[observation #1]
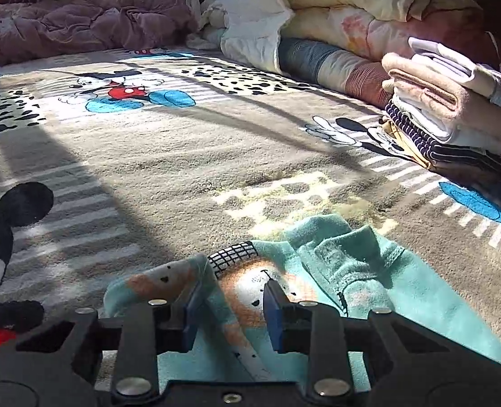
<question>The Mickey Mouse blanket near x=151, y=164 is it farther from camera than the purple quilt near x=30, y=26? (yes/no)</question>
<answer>No.</answer>
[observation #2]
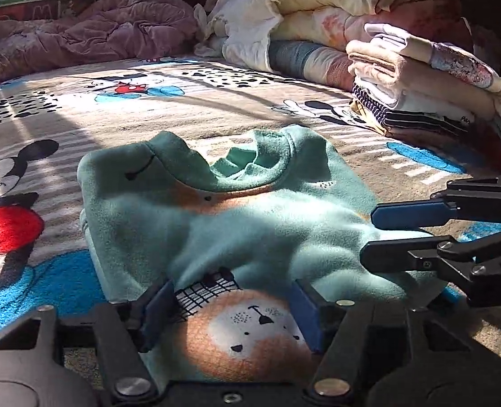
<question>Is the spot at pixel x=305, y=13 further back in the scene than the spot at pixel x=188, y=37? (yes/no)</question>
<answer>No.</answer>
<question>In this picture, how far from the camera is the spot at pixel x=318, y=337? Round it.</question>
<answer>Approximately 10 centimeters.</answer>
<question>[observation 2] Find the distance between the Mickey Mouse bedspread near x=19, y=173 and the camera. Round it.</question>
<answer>Approximately 29 centimeters.</answer>
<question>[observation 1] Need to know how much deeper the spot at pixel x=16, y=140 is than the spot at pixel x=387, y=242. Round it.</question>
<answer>Approximately 12 centimeters.</answer>
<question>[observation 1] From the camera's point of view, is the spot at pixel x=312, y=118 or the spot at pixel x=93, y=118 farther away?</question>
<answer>The spot at pixel x=312, y=118.</answer>
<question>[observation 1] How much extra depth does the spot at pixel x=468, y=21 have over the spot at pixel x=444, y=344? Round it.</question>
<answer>Approximately 58 centimeters.</answer>
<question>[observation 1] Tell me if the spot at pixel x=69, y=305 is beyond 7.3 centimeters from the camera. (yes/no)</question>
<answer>Yes.</answer>
